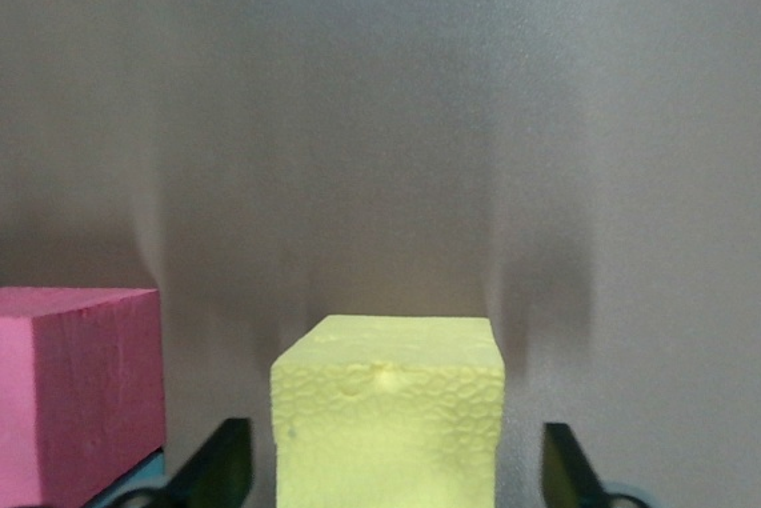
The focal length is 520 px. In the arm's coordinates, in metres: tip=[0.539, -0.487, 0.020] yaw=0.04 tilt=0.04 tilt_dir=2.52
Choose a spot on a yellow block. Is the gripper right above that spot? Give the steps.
Yellow block: at (389, 403)
Spot straight below the gripper: (398, 451)
Gap right in the picture ≈ 0.002 m
Gap up in the picture ≈ 0.029 m
Picture right, in the arm's axes = (cos(yaw), sin(yaw)) = (cos(0.04), sin(0.04)) = (0.999, 0.040)
Picture up, in the arm's axes = (-sin(yaw), cos(yaw)) = (-0.040, 0.999)
Move = gap right × picture right + gap up × picture up = 0.002 × (0.999, 0.040) + 0.029 × (-0.040, 0.999) = (0.001, 0.029) m
Goal = tip + move = (0.539, -0.487) + (0.001, 0.029) = (0.540, -0.458) m
Distance to move = √(0.001² + 0.029²) = 0.029 m
Lined up (within 0.02 m)? 0.029 ≥ 0.02, so no
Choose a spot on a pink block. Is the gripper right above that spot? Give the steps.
Pink block: at (81, 360)
Spot straight below the gripper: (398, 451)
Gap right in the picture ≈ -0.092 m
Gap up in the picture ≈ 0.034 m
Picture right, in the arm's axes = (cos(yaw), sin(yaw)) = (cos(0.04), sin(0.04)) = (0.999, 0.040)
Picture up, in the arm's axes = (-sin(yaw), cos(yaw)) = (-0.040, 0.999)
Move = gap right × picture right + gap up × picture up = -0.092 × (0.999, 0.040) + 0.034 × (-0.040, 0.999) = (-0.093, 0.030) m
Goal = tip + move = (0.539, -0.487) + (-0.093, 0.030) = (0.446, -0.457) m
Distance to move = √((-0.093)² + 0.030²) = 0.098 m
Lined up (within 0.02 m)? 0.098 ≥ 0.02, so no
